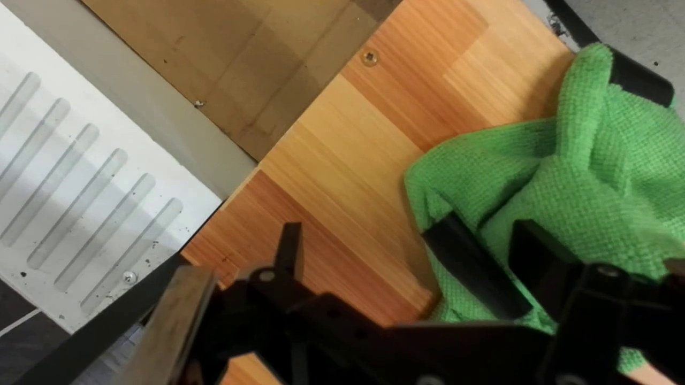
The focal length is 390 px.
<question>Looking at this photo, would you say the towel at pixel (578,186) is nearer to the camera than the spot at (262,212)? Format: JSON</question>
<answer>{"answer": true}</answer>
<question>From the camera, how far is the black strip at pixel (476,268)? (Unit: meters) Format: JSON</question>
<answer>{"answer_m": 0.168}</answer>
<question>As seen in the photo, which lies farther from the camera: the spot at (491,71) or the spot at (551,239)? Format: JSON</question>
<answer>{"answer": "spot at (491,71)"}</answer>
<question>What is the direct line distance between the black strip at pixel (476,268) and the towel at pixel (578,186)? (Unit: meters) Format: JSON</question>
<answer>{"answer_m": 0.051}</answer>
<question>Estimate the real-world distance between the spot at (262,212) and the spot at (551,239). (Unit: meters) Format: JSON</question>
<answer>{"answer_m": 0.133}</answer>
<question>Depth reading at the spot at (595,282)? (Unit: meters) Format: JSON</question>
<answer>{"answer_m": 0.106}</answer>
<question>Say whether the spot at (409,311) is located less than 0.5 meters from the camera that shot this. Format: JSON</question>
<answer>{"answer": true}</answer>
